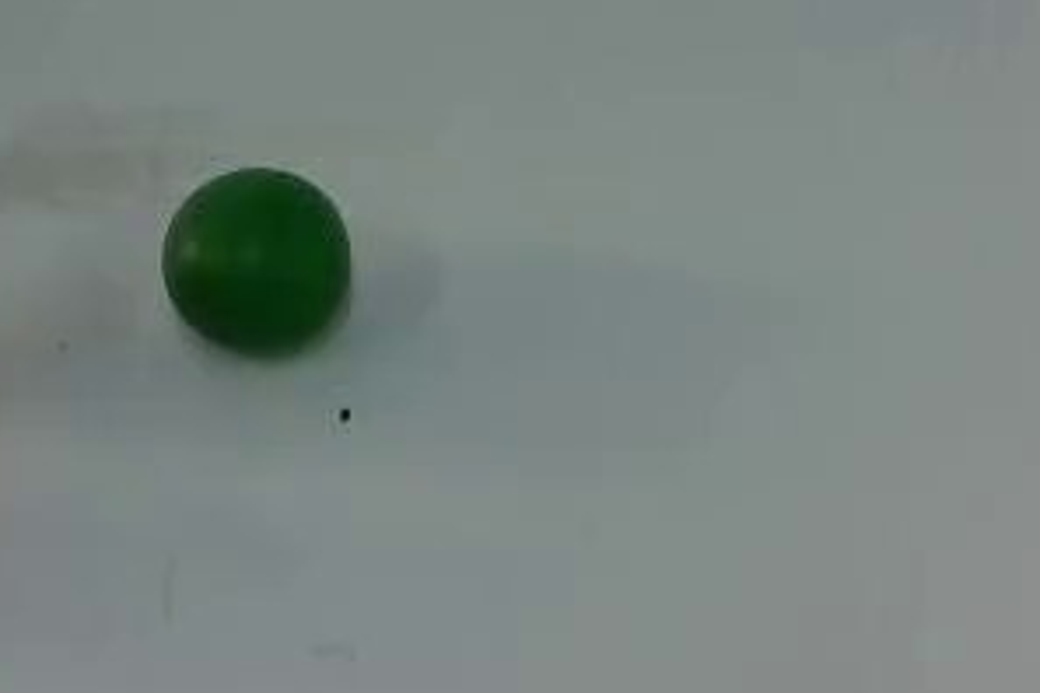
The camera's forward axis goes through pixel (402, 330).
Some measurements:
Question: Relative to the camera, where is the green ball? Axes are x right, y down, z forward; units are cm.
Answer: (-3.4, -2.0, 48.6)

